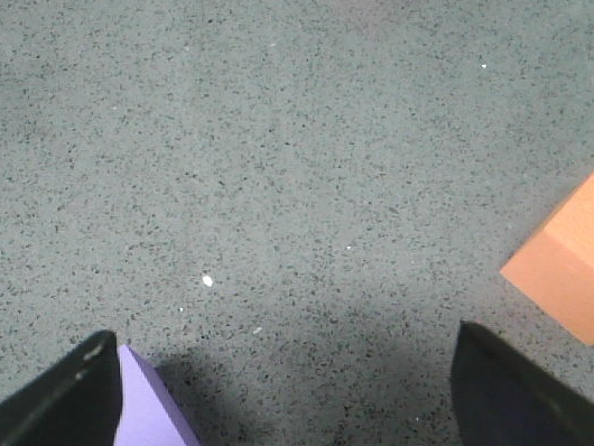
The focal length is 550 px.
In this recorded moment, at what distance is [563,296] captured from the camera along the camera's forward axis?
28.7cm

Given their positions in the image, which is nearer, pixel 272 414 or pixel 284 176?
pixel 272 414

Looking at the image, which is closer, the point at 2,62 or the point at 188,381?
the point at 188,381

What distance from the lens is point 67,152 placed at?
13.46 inches

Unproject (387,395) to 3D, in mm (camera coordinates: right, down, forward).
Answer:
(47, 90, 290)

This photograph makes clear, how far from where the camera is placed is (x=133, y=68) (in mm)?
370

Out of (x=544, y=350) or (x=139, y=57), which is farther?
(x=139, y=57)

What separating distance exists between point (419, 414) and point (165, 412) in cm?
13.4

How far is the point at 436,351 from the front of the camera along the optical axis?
0.301 metres

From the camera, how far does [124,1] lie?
0.394 metres

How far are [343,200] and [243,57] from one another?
0.126 meters

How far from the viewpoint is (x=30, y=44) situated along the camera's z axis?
0.376 meters

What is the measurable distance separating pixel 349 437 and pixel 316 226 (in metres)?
0.116

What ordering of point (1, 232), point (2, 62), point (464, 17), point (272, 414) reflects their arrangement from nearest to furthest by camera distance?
1. point (272, 414)
2. point (1, 232)
3. point (2, 62)
4. point (464, 17)

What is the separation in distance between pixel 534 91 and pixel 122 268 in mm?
288

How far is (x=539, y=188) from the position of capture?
344 mm

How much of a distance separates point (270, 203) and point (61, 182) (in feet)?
0.419

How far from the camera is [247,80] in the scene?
370mm

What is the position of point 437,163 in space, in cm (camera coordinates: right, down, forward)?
(8.8, -3.8, 34.9)

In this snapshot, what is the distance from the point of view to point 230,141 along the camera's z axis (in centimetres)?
34.9

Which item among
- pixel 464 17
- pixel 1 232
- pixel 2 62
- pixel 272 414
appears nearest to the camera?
pixel 272 414

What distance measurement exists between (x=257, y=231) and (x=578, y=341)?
0.612ft

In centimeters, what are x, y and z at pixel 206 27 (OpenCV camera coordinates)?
(-6.3, -13.8, 38.7)
